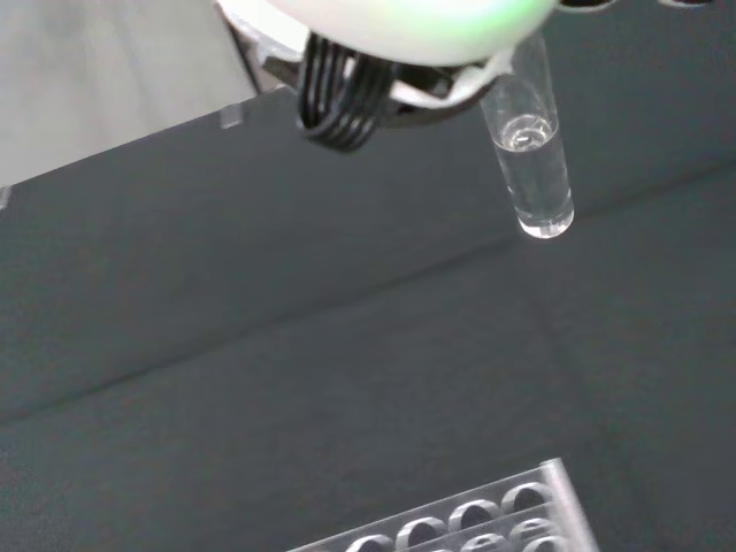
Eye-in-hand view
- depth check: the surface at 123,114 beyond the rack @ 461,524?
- Yes
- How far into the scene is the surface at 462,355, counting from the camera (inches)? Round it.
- 18 in
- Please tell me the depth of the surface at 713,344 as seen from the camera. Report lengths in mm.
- 417 mm
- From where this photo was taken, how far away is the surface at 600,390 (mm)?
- 414 mm
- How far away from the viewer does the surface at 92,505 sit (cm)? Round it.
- 45 cm
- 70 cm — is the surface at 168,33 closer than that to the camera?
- No
